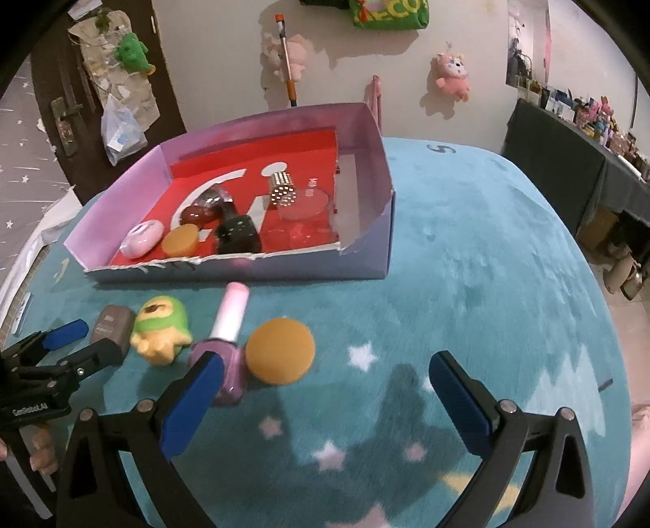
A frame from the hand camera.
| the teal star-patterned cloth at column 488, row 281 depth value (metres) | 0.153 |
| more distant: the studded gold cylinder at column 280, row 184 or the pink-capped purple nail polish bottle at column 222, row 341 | studded gold cylinder |
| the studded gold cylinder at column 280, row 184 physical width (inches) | 0.9 |
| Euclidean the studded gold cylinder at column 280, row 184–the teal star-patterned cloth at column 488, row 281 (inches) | 7.5 |
